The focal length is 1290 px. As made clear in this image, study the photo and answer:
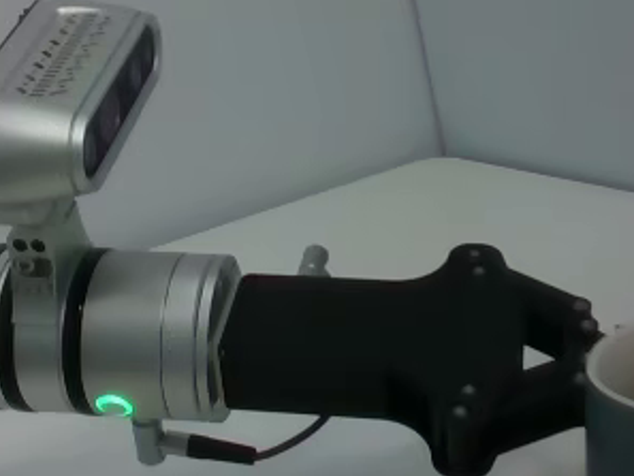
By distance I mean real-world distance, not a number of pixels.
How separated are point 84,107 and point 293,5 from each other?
1.872ft

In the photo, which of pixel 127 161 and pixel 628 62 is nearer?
pixel 628 62

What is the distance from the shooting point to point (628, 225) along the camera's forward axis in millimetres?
755

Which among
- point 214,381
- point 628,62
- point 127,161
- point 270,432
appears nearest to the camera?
point 214,381

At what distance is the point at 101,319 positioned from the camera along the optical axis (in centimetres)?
43.3

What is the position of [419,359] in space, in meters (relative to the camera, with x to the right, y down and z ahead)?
(0.033, 0.039, 0.412)

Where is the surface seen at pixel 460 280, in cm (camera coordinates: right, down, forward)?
(4.7, 1.4, 42.7)

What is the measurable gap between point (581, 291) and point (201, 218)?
35.8 centimetres

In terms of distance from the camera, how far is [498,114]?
3.030ft

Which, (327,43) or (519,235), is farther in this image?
(327,43)

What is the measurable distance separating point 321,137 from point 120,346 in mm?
560

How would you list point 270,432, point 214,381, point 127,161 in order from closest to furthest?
point 214,381 < point 270,432 < point 127,161

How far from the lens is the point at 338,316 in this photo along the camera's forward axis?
42.6 cm

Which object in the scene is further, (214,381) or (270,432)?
(270,432)

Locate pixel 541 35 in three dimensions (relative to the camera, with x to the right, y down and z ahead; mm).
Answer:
(146, -132, 845)

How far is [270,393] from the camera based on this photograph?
0.43 meters

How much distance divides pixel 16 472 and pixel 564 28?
0.44 meters

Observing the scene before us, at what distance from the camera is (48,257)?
0.43 m

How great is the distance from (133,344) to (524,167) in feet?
1.75

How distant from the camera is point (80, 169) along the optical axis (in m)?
0.39

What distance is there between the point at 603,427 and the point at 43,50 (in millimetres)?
211

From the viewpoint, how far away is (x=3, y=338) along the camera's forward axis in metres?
0.44

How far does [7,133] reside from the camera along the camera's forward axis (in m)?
0.39
